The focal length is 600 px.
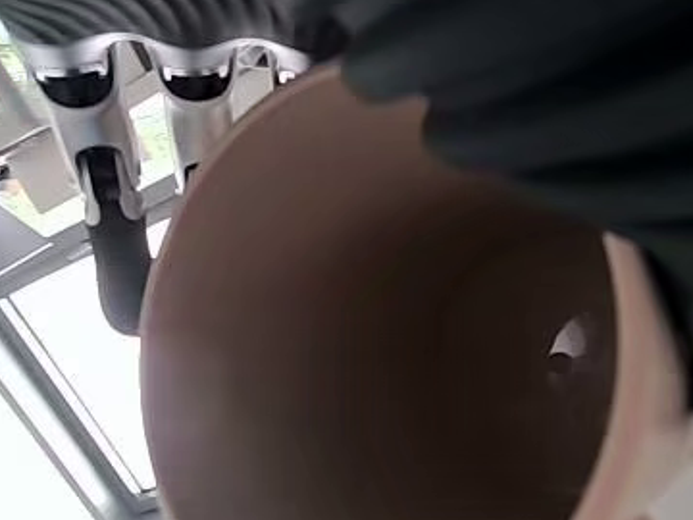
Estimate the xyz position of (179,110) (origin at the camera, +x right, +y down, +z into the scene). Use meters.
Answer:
(-0.035, -0.031, 0.126)

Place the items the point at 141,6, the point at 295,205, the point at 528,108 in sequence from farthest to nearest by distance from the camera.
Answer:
1. the point at 295,205
2. the point at 141,6
3. the point at 528,108

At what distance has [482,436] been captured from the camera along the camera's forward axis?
15.1 centimetres

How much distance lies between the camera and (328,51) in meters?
0.102

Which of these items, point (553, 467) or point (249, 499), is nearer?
point (249, 499)

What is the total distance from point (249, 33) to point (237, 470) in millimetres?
80

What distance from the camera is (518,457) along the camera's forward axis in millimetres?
148

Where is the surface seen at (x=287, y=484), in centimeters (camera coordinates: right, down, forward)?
(-1.3, 4.7, 12.0)

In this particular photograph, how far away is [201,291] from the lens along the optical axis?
116mm

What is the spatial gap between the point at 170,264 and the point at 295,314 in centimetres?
3.2

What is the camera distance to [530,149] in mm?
58

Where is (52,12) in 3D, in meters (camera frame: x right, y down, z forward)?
(-0.045, -0.037, 0.091)

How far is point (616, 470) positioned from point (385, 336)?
82 millimetres

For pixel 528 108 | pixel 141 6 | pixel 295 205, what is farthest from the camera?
pixel 295 205

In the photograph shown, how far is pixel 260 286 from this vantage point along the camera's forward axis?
12.4 centimetres

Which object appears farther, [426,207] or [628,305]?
[426,207]

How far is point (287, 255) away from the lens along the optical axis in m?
0.124

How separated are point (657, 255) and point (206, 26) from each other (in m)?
0.068

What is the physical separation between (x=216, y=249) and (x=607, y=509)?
7.9 cm

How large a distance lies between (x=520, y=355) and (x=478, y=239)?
0.103ft

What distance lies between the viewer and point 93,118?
13.0 cm

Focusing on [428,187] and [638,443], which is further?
[428,187]

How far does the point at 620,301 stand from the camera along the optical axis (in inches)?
2.82
